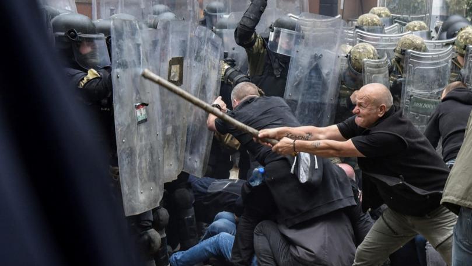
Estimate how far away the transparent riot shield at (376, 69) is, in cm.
650.8
